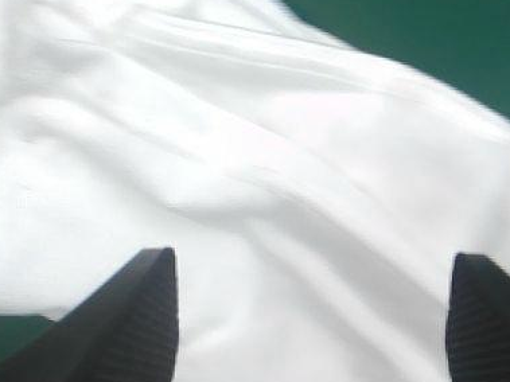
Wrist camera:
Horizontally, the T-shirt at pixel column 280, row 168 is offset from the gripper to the left.
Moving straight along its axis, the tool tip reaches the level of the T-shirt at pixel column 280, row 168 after 5.3 in.
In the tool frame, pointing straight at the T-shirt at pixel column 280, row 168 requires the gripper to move down.
